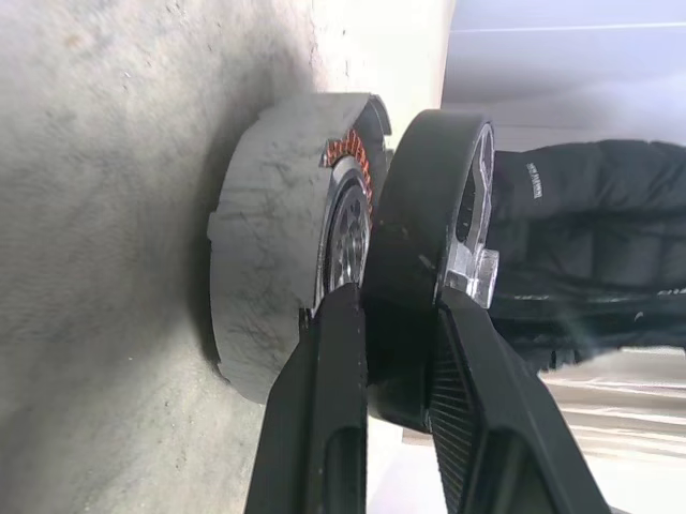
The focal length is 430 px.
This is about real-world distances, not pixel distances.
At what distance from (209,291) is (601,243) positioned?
857 millimetres

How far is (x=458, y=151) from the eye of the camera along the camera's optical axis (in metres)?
0.092

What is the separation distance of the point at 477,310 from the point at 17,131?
0.080 metres

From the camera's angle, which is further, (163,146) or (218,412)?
(218,412)

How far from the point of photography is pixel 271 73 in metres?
0.132

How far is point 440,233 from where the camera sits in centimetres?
8.2

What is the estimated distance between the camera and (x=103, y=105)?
0.247ft

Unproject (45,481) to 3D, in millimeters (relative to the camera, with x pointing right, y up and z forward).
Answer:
(-52, -38, 73)

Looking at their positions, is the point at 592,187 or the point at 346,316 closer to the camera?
the point at 346,316

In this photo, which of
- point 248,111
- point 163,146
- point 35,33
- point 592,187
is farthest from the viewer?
point 592,187

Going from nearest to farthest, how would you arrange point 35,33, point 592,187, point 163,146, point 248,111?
point 35,33
point 163,146
point 248,111
point 592,187

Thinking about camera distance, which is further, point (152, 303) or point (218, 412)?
point (218, 412)

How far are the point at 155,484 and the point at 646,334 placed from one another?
92.0 cm

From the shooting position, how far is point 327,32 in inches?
6.64

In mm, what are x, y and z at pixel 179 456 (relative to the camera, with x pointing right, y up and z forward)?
(-43, -51, 110)

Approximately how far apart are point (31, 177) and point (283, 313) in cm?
5.5

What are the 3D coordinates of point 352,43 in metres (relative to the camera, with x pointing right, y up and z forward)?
(0.004, 0.102, 0.199)

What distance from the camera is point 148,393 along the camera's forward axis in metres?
0.096

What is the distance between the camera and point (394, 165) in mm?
92

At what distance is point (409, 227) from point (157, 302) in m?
0.058

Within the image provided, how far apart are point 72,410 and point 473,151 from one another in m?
0.095

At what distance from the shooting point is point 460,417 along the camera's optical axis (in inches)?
2.59

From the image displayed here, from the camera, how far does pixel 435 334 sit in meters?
0.078
